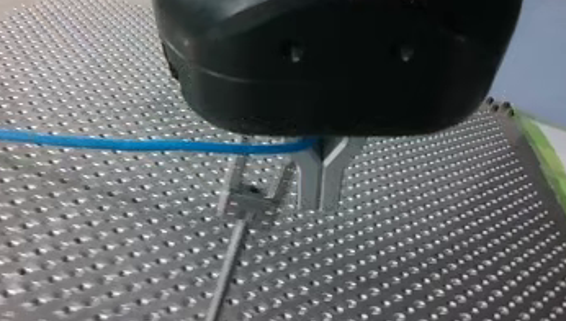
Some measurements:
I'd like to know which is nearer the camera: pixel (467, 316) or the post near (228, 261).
The post near (228, 261).
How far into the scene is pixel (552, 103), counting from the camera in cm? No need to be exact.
Approx. 101 cm.
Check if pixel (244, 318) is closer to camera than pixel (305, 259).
Yes.
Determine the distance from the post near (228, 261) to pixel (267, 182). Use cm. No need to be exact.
Approx. 20 cm.
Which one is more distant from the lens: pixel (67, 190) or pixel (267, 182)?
Pixel (267, 182).
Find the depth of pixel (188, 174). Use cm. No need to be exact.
Approx. 47 cm.
